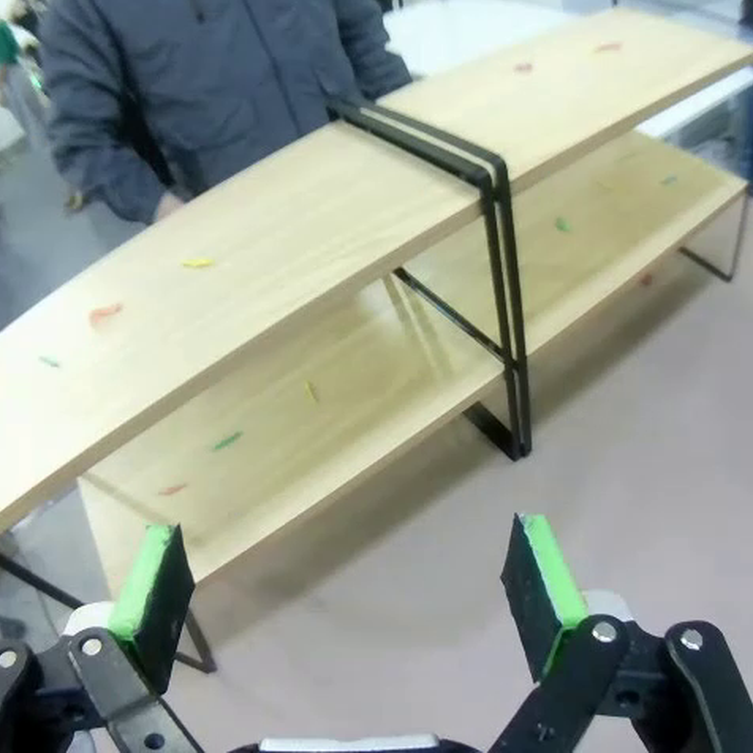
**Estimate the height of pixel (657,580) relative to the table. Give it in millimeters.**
0 millimetres

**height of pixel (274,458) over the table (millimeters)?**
157 millimetres

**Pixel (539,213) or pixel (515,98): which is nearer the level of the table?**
pixel (539,213)

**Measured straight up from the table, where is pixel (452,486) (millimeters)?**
0 millimetres

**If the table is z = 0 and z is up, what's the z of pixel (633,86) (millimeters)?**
338 millimetres

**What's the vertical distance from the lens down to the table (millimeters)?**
556 millimetres

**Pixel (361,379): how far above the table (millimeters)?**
156 millimetres

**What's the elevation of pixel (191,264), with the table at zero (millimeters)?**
336 millimetres

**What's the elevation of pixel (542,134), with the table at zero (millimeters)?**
340 millimetres

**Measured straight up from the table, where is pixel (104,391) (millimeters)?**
335 millimetres

